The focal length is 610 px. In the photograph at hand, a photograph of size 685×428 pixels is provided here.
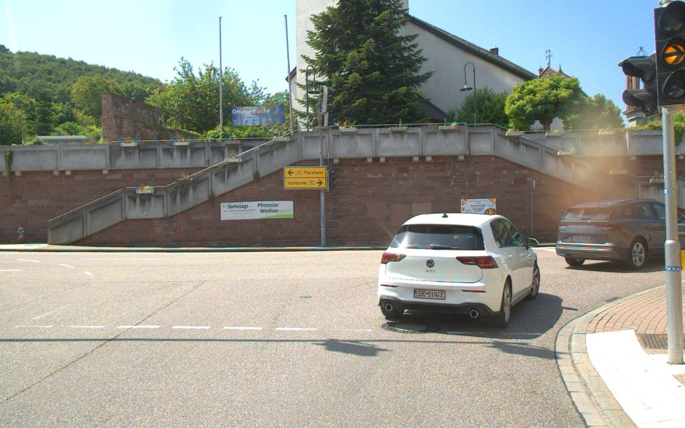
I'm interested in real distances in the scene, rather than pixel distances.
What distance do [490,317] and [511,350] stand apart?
3.52 ft

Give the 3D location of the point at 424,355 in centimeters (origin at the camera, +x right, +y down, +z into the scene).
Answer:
(88, 145, 658)

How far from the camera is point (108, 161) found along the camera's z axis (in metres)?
31.9

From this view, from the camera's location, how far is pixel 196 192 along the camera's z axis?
2938 cm

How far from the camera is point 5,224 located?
105 ft

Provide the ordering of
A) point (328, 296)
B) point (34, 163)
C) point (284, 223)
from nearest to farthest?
point (328, 296) → point (284, 223) → point (34, 163)

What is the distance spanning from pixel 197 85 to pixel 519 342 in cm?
4554

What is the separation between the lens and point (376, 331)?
7.81 meters

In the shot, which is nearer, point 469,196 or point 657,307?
point 657,307

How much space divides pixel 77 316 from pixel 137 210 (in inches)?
839

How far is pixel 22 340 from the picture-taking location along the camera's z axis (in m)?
7.28

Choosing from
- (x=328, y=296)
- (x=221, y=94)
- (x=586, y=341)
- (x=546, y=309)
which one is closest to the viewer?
(x=586, y=341)

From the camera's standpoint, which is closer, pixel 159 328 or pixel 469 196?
pixel 159 328

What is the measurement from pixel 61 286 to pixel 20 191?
22.5 m

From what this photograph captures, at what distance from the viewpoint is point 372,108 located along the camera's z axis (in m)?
36.5

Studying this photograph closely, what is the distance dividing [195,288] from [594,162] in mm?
26088

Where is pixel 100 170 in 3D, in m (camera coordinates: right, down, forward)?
(-12.75, -2.18, 32.31)

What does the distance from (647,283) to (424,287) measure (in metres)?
6.45

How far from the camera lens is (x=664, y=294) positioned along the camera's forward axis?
32.4 ft

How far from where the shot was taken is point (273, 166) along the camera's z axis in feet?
96.5

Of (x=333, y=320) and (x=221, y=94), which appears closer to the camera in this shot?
(x=333, y=320)

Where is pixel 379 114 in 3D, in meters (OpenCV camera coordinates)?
(2.16, -5.55, 35.72)

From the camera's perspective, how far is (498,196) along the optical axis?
29636mm
